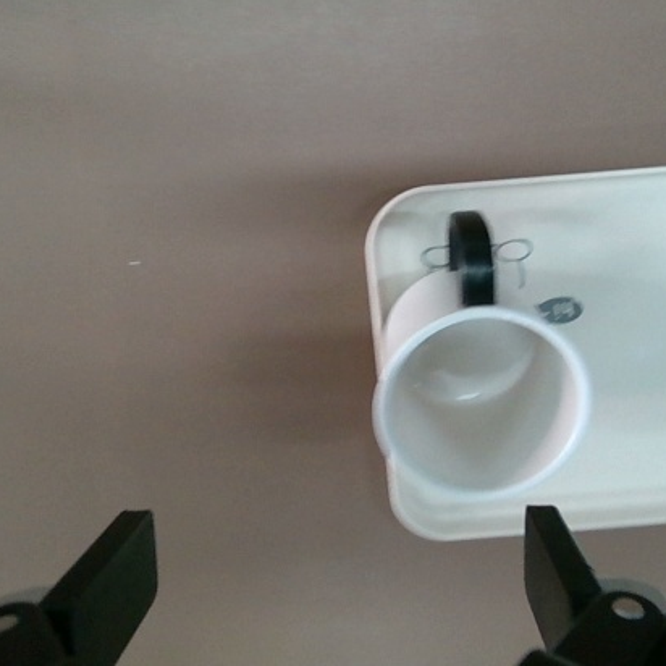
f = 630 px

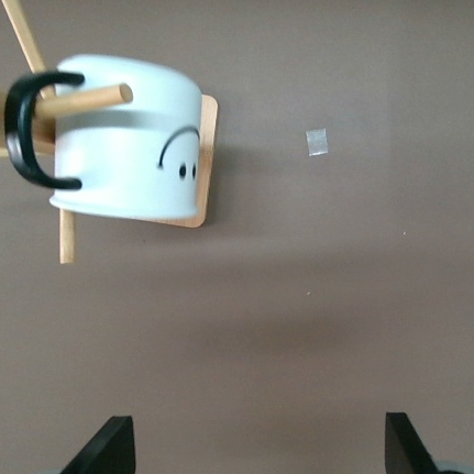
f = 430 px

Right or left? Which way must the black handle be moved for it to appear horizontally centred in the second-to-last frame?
left
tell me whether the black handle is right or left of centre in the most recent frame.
left
